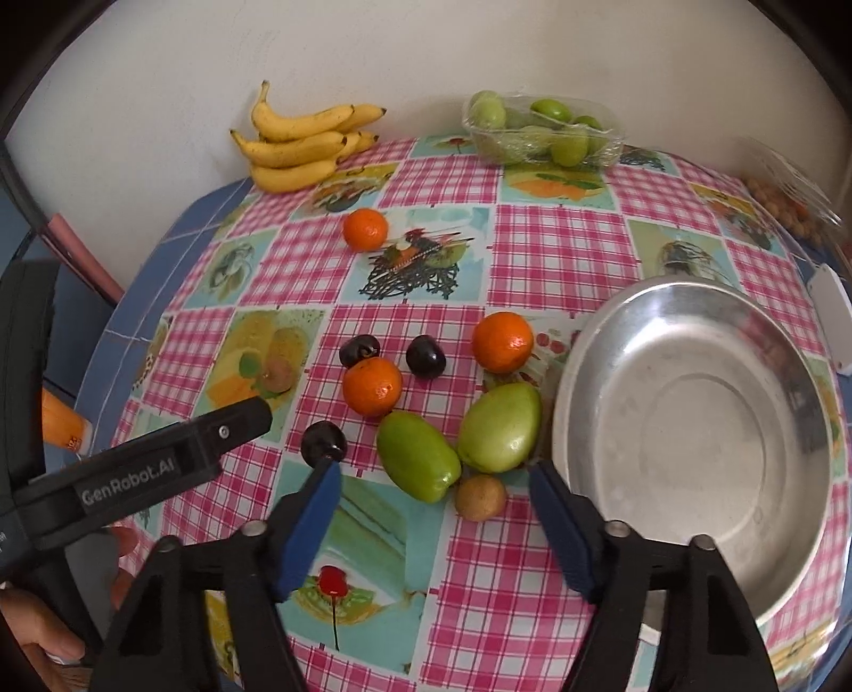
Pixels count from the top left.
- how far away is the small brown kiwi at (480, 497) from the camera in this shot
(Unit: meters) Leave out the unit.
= 0.150
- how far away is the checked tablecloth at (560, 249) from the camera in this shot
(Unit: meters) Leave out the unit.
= 0.238
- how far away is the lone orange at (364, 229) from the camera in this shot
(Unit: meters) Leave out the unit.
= 0.254
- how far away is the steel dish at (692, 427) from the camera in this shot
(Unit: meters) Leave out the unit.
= 0.158
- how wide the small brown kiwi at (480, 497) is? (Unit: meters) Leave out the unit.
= 0.026
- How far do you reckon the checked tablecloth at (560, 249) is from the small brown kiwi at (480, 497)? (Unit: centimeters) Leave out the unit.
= 20.0
